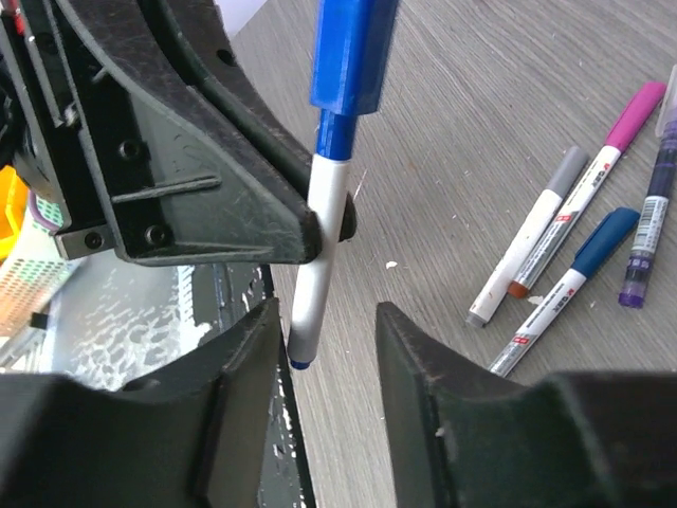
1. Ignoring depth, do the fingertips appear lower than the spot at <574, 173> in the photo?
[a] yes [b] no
[a] yes
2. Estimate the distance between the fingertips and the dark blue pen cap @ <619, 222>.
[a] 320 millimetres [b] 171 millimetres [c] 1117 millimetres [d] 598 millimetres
[b] 171 millimetres
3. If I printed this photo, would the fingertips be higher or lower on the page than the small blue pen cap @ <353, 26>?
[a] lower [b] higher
[a] lower
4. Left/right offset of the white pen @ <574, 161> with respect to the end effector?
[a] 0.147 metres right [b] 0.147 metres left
[a] 0.147 metres right
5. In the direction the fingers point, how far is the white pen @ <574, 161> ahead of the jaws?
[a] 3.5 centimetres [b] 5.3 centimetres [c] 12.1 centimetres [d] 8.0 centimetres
[c] 12.1 centimetres
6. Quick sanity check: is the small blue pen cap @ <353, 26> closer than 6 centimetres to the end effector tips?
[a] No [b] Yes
[a] No
